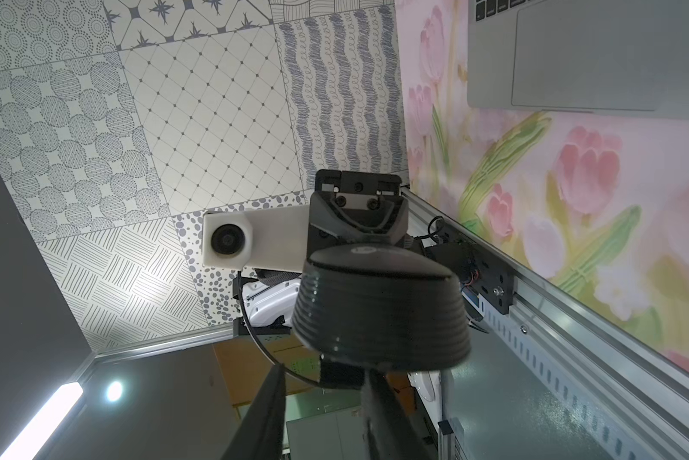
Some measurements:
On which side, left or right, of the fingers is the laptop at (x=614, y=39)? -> right
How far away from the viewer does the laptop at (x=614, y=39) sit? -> roughly 211 mm
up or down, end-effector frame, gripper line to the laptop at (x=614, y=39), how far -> 101 mm up
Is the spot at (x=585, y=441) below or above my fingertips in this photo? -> below
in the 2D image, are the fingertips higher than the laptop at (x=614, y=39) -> no
